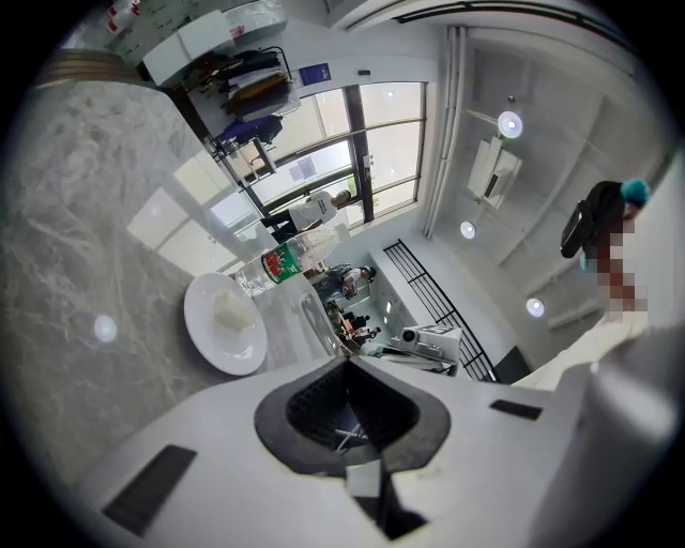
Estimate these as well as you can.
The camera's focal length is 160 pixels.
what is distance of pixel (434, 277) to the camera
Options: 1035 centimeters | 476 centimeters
476 centimeters
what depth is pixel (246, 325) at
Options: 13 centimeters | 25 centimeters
25 centimeters
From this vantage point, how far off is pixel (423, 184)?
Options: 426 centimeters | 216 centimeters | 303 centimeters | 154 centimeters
426 centimeters
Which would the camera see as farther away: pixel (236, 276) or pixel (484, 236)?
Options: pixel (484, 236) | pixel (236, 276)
pixel (484, 236)
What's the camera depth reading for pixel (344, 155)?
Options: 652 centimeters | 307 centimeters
307 centimeters
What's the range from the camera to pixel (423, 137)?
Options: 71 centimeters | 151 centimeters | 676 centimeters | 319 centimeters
319 centimeters
